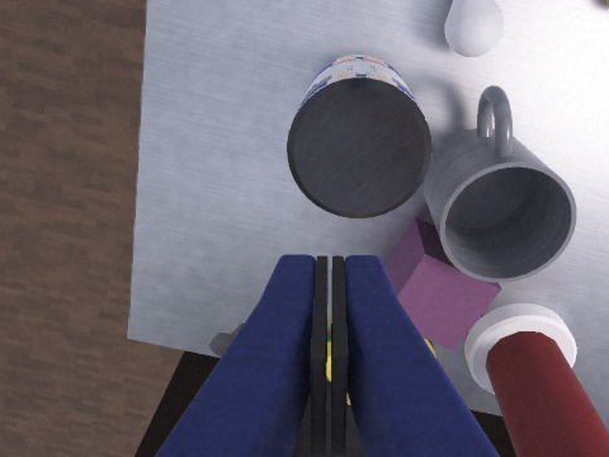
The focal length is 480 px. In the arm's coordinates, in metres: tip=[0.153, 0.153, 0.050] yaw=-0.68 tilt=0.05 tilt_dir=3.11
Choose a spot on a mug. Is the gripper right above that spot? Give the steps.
Mug: pixel (500, 203)
Going straight down, the gripper lands at: (343, 127)
Gap right in the picture ≈ 0.119 m
Gap up in the picture ≈ -0.082 m
Picture right, in the arm's axes = (cos(yaw), sin(yaw)) = (cos(-0.68), sin(-0.68)) = (0.778, -0.629)
Picture up, in the arm's axes = (-sin(yaw), cos(yaw)) = (0.629, 0.778)
Move = gap right × picture right + gap up × picture up = 0.119 × (0.778, -0.629) + (-0.082) × (0.629, 0.778) = (0.041, -0.139) m
Target = tip + move = (0.153, 0.153) + (0.041, -0.139) = (0.194, 0.014) m
Length of the move = √(0.041² + (-0.139)²) = 0.145 m
Lined up (within 0.02 m)? 0.145 ≥ 0.02, so no
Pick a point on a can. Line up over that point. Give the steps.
Can: pixel (359, 140)
Going straight down, the gripper lands at: (343, 127)
Gap right in the picture ≈ 0.008 m
Gap up in the picture ≈ -0.007 m
Picture right, in the arm's axes = (cos(yaw), sin(yaw)) = (cos(-0.68), sin(-0.68)) = (0.778, -0.629)
Picture up, in the arm's axes = (-sin(yaw), cos(yaw)) = (0.629, 0.778)
Move = gap right × picture right + gap up × picture up = 0.008 × (0.778, -0.629) + (-0.007) × (0.629, 0.778) = (0.002, -0.010) m
Target = tip + move = (0.153, 0.153) + (0.002, -0.010) = (0.155, 0.143) m
Length of the move = √(0.002² + (-0.010)²) = 0.010 m
Lined up to begin with (within 0.02 m)? 0.010 < 0.02, so yes
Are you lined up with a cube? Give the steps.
Cube: pixel (435, 287)
Going straight down, the gripper lands at: (343, 127)
Gap right in the picture ≈ 0.066 m
Gap up in the picture ≈ -0.123 m
Picture right, in the arm's axes = (cos(yaw), sin(yaw)) = (cos(-0.68), sin(-0.68)) = (0.778, -0.629)
Picture up, in the arm's axes = (-sin(yaw), cos(yaw)) = (0.629, 0.778)
Move = gap right × picture right + gap up × picture up = 0.066 × (0.778, -0.629) + (-0.123) × (0.629, 0.778) = (-0.026, -0.137) m
Target = tip + move = (0.153, 0.153) + (-0.026, -0.137) = (0.127, 0.016) m
Length of the move = √((-0.026)² + (-0.137)²) = 0.139 m
Lined up (within 0.02 m)? 0.139 ≥ 0.02, so no
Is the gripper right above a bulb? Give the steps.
Bulb: pixel (473, 27)
Going straight down, the gripper lands at: (343, 127)
Gap right in the picture ≈ 0.075 m
Gap up in the picture ≈ 0.041 m
Picture right, in the arm's axes = (cos(yaw), sin(yaw)) = (cos(-0.68), sin(-0.68)) = (0.778, -0.629)
Picture up, in the arm's axes = (-sin(yaw), cos(yaw)) = (0.629, 0.778)
Move = gap right × picture right + gap up × picture up = 0.075 × (0.778, -0.629) + 0.041 × (0.629, 0.778) = (0.084, -0.015) m
Target = tip + move = (0.153, 0.153) + (0.084, -0.015) = (0.237, 0.138) m
Length of the move = √(0.084² + (-0.015)²) = 0.085 m
Lined up (within 0.02 m)? 0.085 ≥ 0.02, so no
